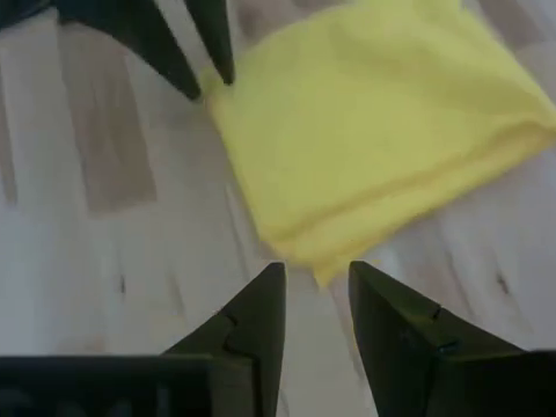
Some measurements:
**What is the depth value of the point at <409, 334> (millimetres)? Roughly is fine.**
67

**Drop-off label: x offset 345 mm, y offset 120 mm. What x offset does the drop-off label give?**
The label gives an x offset of 345 mm.

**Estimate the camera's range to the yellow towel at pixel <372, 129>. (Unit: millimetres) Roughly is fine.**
257

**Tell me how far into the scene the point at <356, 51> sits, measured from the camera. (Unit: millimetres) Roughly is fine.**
273

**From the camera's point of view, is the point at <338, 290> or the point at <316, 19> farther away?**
point at <316, 19>

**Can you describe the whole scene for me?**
A folded yellow cloth lies on a pale wooden surface with some darker brown patches. Black gripper jaws come in from the bottom of the view, and another dark, two-pronged thing reaches in at the upper left, by a corner of the cloth. The picture is a little blurry.

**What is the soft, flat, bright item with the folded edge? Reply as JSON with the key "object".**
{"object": "cloth"}

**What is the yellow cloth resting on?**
The yellow cloth is resting on a light wooden surface.

